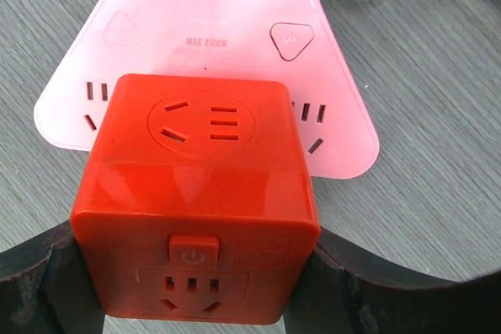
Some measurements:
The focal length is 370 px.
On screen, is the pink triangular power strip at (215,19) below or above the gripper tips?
Above.
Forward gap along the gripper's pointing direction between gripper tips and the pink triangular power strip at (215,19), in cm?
4.4 cm.
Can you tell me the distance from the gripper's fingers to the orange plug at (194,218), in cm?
6.1 cm.
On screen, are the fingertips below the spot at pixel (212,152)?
Yes.
